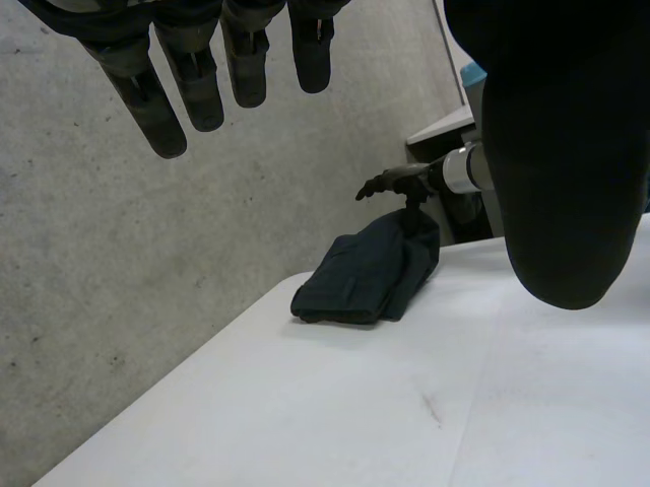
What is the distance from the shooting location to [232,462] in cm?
40.6

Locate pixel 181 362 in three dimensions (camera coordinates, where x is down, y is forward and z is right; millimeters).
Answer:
(213, 730, -266)

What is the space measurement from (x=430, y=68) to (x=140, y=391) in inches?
83.51

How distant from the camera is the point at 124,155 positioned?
0.709m

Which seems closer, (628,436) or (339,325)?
(628,436)

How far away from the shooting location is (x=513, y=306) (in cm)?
48.1

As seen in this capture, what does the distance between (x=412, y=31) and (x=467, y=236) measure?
109.0cm

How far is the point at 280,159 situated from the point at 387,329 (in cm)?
64.2

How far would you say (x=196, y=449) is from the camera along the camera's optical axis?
451 mm

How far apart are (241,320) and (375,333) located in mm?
366

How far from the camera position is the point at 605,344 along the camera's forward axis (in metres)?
0.366

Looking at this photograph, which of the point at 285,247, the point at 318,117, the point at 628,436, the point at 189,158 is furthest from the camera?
the point at 318,117

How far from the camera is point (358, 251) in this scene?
0.644 meters

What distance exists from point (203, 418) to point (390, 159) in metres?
1.268

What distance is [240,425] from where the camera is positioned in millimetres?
462

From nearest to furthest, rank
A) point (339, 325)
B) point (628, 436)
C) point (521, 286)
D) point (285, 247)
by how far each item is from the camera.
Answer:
point (628, 436), point (521, 286), point (339, 325), point (285, 247)

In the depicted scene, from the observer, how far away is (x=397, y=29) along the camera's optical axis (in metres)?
1.865

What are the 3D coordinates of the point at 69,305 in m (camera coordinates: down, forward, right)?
(0.090, 0.601, -0.389)

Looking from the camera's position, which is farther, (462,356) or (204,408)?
(204,408)

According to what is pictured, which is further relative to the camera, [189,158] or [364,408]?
[189,158]

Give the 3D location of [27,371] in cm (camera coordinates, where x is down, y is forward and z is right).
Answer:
(17.3, 54.7, -41.3)

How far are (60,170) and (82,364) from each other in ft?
0.995

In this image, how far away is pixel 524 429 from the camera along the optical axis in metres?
0.314
